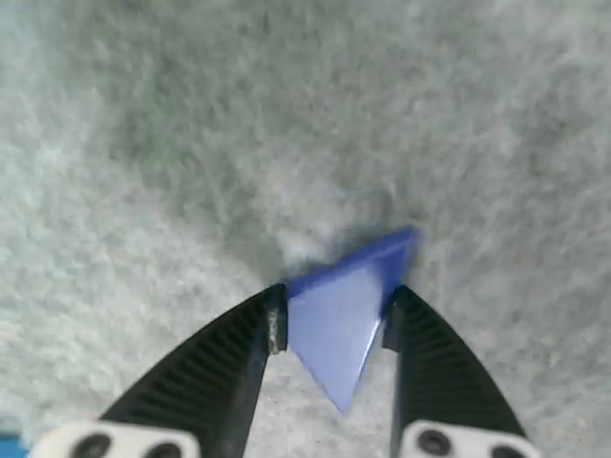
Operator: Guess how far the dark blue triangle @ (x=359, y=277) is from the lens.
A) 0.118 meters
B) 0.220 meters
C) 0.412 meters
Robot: A) 0.118 meters
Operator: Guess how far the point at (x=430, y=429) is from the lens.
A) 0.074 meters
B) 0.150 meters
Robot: A) 0.074 meters
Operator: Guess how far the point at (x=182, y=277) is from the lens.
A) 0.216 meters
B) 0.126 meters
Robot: B) 0.126 meters
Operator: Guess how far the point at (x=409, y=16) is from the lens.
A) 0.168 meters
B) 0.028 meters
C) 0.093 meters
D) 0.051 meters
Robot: C) 0.093 meters
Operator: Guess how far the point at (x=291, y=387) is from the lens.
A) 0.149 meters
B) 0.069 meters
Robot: A) 0.149 meters
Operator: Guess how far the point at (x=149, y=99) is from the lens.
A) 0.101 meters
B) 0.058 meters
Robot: A) 0.101 meters
